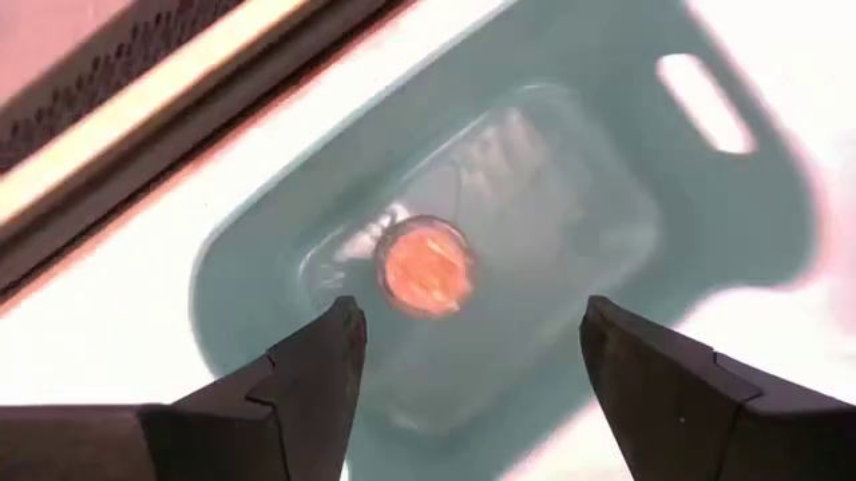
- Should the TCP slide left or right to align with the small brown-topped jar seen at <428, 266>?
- left
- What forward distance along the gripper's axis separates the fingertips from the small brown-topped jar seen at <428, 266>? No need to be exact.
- 0.04 m
